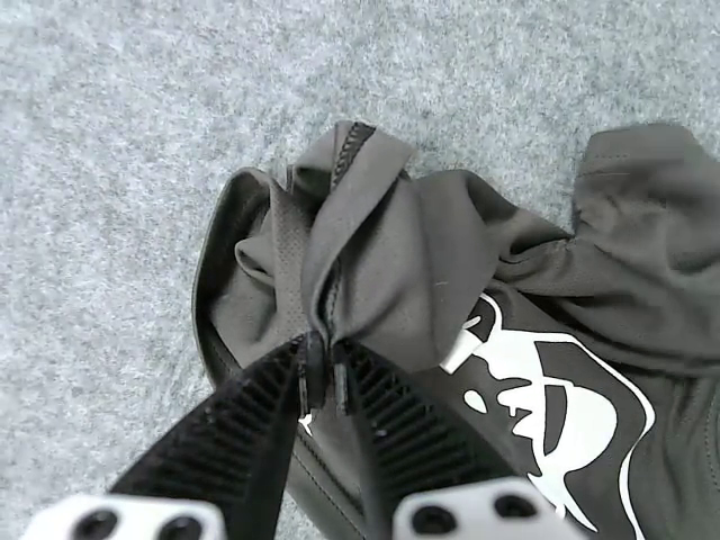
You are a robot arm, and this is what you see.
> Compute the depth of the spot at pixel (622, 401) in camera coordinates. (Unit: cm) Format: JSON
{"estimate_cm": 20.8}
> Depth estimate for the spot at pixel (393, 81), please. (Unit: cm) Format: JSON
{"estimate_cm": 21.1}
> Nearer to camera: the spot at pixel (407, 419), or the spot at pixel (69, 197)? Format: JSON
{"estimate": "spot at pixel (407, 419)"}
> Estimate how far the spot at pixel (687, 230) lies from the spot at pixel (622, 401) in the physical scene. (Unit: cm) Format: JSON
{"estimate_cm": 7.2}
